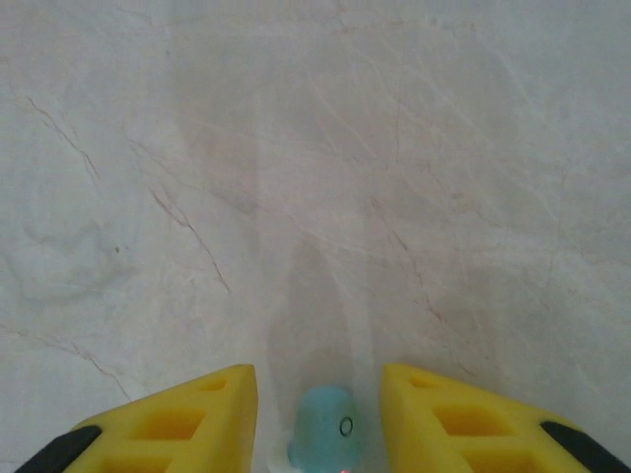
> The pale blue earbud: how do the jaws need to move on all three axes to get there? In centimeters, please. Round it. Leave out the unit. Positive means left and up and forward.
[0, -1, -1]
